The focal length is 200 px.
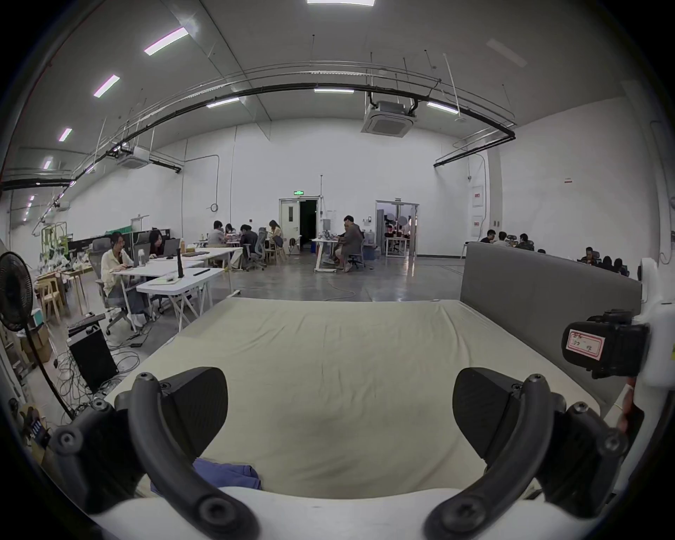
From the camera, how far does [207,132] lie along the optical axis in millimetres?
5901

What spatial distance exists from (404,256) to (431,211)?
211.5cm

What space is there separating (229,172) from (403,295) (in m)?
7.50

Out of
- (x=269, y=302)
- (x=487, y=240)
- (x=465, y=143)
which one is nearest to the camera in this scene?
(x=269, y=302)

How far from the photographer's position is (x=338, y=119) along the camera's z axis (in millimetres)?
6186

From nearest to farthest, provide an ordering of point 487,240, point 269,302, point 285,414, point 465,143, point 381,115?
1. point 285,414
2. point 269,302
3. point 381,115
4. point 487,240
5. point 465,143

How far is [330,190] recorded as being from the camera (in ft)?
22.36

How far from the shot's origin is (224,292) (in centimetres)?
308.9

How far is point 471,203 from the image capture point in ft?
22.00

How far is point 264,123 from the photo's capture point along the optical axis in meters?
5.50

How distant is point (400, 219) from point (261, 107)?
21.455ft

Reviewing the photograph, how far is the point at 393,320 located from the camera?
1202 millimetres

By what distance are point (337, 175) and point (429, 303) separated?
644.7 centimetres

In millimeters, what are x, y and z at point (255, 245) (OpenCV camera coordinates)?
(-2027, -611, 4608)

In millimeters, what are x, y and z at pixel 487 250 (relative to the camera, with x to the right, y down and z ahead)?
(1055, -144, 1152)

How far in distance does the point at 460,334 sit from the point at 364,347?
1.885ft

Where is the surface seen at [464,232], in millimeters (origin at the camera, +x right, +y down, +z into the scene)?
(5268, -1601, 7202)

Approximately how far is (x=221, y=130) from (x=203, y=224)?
3986 mm

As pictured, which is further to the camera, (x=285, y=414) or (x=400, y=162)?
(x=400, y=162)

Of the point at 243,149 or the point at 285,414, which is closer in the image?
the point at 285,414

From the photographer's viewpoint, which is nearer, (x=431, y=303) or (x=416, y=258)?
(x=431, y=303)

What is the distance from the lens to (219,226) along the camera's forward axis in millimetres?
4461

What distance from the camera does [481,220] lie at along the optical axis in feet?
20.47
